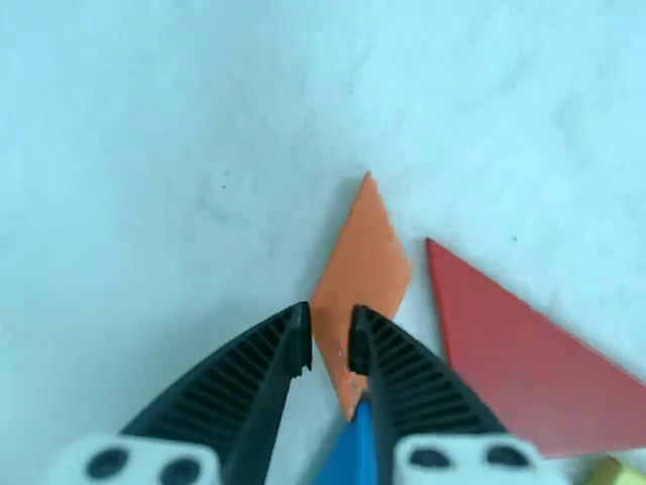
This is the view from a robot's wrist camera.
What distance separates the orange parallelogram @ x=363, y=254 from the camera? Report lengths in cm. Around 14.6 cm.
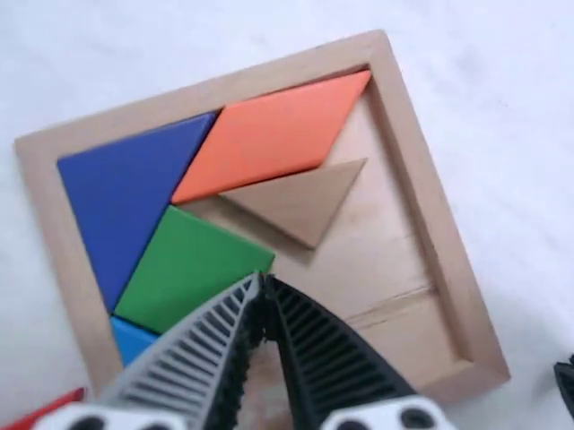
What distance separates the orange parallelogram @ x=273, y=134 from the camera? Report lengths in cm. Around 13.7 cm.
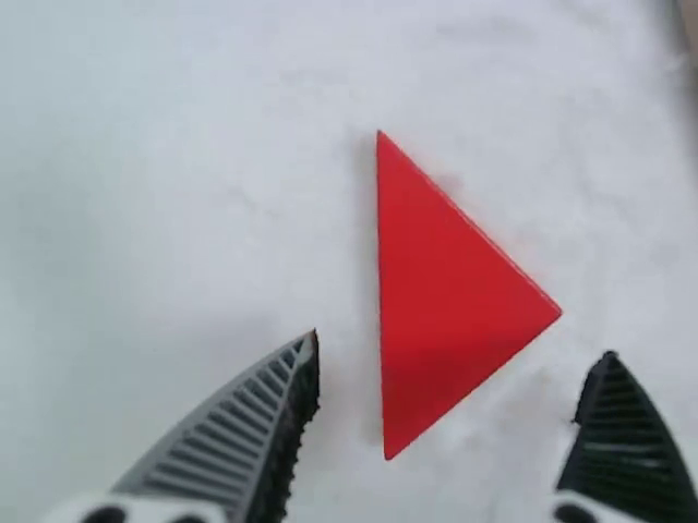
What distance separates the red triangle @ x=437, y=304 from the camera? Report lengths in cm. Around 13.6 cm.
